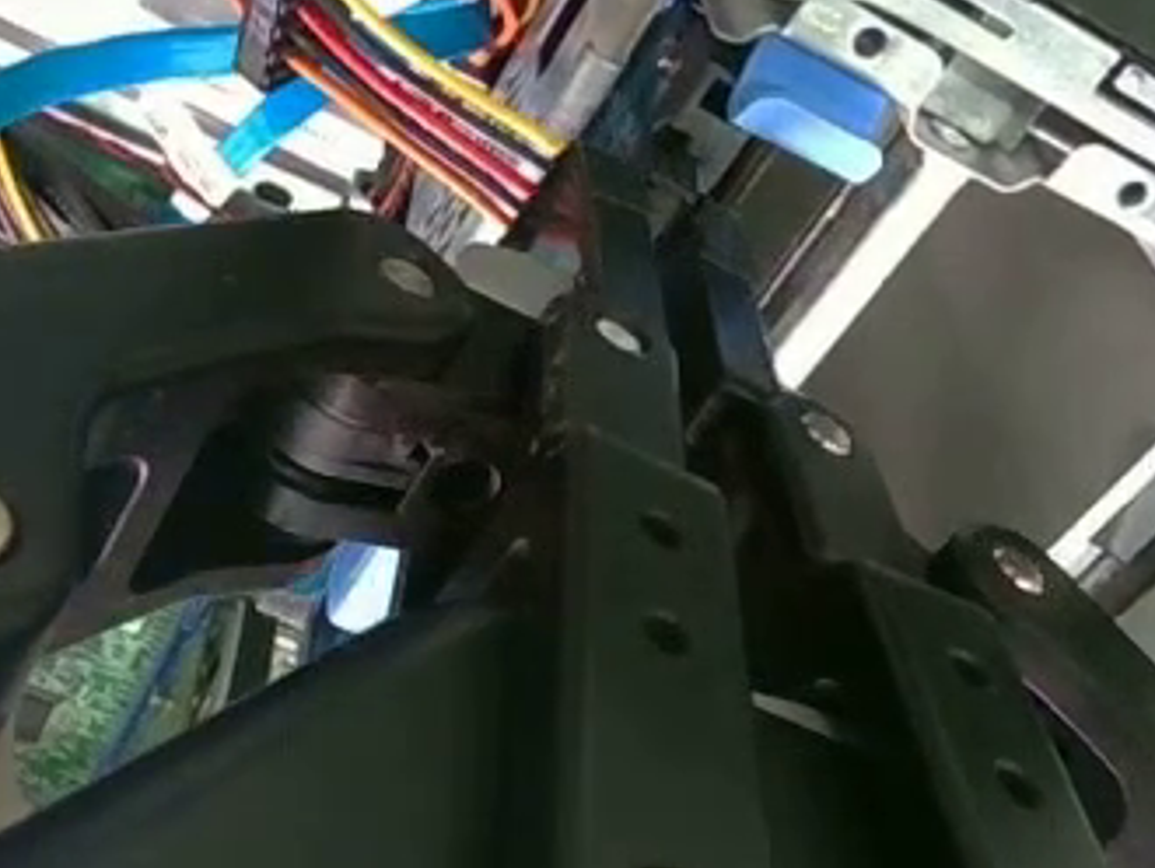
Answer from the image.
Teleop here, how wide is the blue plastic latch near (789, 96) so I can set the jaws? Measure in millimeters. about 10mm
